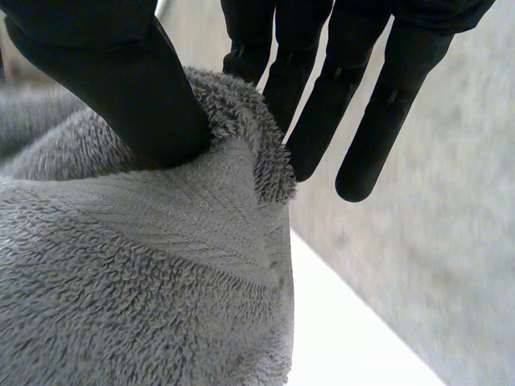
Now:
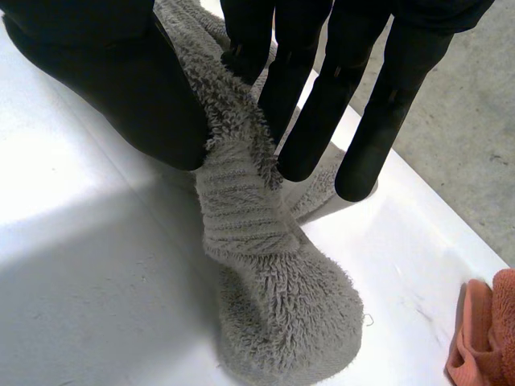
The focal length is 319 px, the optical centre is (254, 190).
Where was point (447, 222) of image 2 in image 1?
[392, 369]
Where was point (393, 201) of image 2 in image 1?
[330, 367]
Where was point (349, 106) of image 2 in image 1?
[310, 251]
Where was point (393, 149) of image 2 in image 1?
[349, 289]
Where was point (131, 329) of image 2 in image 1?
out of view
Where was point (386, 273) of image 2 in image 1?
out of view
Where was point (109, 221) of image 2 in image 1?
out of view
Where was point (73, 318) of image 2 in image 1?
out of view
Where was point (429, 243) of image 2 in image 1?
out of view
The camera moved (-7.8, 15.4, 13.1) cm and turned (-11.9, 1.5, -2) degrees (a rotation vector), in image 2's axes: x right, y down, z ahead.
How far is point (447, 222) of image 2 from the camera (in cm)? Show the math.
Same point in image 1: (392, 369)
Lens distortion: small
Without the rotation = (392, 369) rotated by (11.9, -1.5, 2) degrees = (366, 293)
Parallax in x = 366 - 447 = -81 px
Pixels from centre = 366 - 254 = 112 px
Depth = (focal length * move right - pixels from centre * move ahead) / parallax = (319 * (-7.8) - 112 * 13.1) / (-81) = (-2488.2 - 1467.2) / (-81) = -3955.4 / (-81) = 48.8 cm
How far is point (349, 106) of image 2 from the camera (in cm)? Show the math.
Same point in image 1: (310, 251)
Lens distortion: small
Without the rotation = (310, 251) rotated by (11.9, -1.5, 2) degrees = (299, 186)
Parallax in y = 186 - 106 = 80 px
Pixels from centre = 186 - 190 = -4 px
Depth = (focal length * move down - pixels from centre * move ahead) / parallax = (319 * 15.4 - (-4) * 13.1) / 80 = (4912.6 - (-52.4)) / 80 = 4965 / 80 = 62.1 cm
